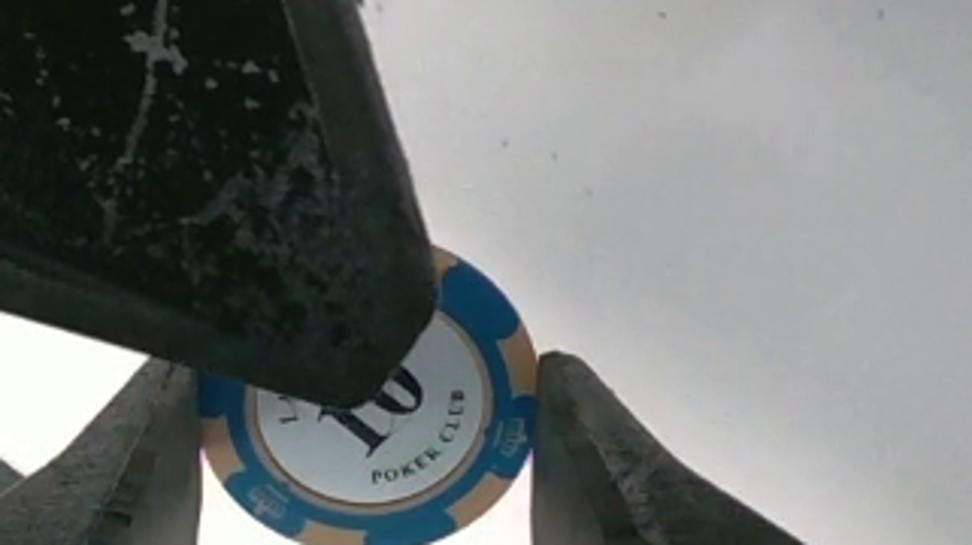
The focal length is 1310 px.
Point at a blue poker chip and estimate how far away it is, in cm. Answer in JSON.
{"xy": [370, 476], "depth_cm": 15.1}
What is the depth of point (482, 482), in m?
0.151
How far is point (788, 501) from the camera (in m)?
0.234
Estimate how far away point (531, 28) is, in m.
0.217
